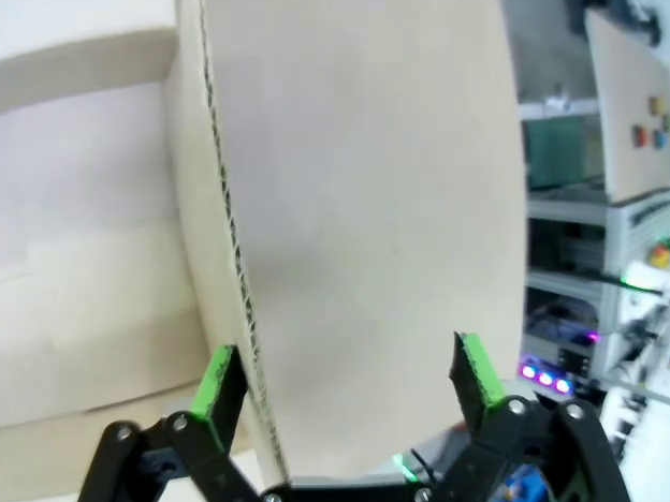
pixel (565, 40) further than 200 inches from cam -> no
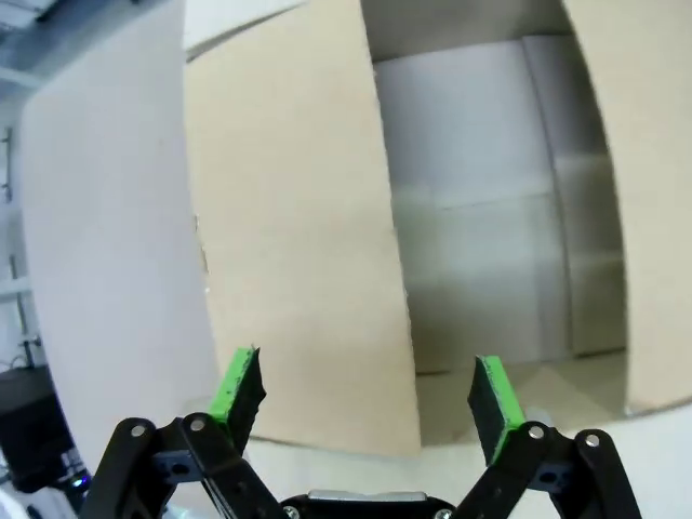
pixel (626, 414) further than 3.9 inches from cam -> yes
